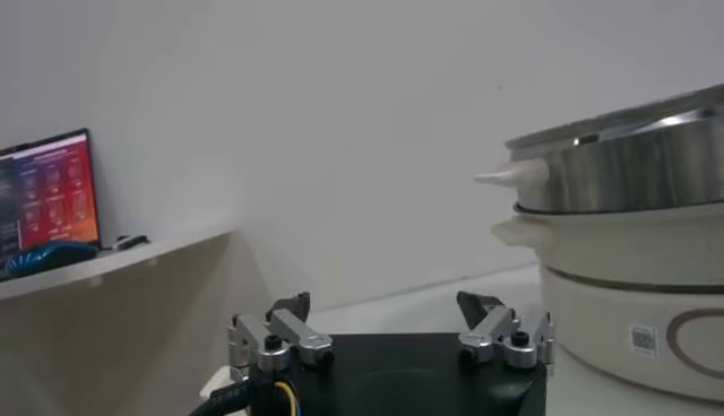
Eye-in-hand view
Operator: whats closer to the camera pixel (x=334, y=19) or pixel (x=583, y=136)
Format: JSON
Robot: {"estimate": "pixel (x=583, y=136)"}
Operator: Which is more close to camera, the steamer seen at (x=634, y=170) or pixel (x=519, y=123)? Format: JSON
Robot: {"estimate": "steamer seen at (x=634, y=170)"}
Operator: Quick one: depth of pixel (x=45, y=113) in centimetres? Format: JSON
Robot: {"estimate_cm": 72.6}
